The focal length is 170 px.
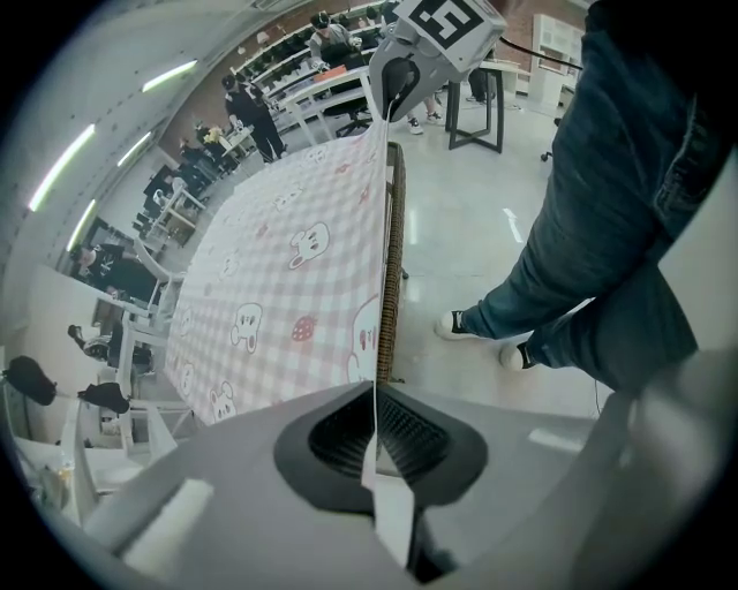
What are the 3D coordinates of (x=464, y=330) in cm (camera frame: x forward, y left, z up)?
(72.8, -41.6, -15.9)

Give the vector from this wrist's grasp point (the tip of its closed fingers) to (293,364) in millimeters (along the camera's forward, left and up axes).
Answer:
(101, 113, -39)

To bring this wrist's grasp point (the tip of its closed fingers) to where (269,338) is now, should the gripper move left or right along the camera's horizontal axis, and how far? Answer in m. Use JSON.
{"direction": "left", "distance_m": 0.163}

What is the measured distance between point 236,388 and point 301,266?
9.09 inches

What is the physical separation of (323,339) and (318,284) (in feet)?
0.260

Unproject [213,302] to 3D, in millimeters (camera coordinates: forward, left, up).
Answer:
(310, 353, -16)

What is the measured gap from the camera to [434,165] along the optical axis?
3.909 ft

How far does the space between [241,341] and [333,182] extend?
1.150ft

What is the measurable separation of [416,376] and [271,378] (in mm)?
700

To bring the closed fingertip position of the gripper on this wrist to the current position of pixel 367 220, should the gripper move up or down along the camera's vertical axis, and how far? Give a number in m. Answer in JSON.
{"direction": "up", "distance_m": 0.168}

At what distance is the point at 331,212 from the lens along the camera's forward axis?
11.29 inches

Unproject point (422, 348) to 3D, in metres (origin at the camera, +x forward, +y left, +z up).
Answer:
(0.796, -0.241, -0.256)

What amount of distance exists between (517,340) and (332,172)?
996mm

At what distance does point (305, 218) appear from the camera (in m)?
0.303

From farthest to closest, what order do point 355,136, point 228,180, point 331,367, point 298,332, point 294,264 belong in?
point 228,180 > point 355,136 > point 294,264 > point 298,332 > point 331,367

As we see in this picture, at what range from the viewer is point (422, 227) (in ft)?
3.342

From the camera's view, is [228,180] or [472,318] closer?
[472,318]

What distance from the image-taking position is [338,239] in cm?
25.9

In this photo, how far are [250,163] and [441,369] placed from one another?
417.3 cm

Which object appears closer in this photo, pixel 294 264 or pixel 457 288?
pixel 294 264

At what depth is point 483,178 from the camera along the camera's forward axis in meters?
1.037

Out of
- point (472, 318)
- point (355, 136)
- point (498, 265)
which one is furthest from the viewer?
point (498, 265)

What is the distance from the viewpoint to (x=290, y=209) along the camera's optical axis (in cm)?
33.1

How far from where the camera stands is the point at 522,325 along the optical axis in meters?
0.462

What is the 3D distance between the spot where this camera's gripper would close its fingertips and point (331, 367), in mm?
108

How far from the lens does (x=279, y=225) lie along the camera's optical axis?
1.055 ft
